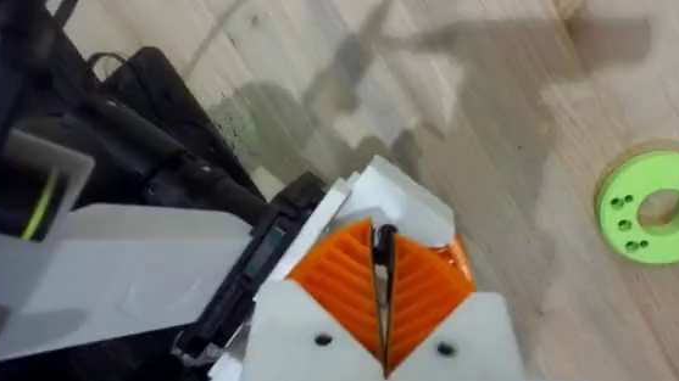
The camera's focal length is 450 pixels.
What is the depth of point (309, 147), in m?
0.392
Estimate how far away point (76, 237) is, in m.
0.139
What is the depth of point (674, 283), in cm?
37.4
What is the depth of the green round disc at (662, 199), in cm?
35.8
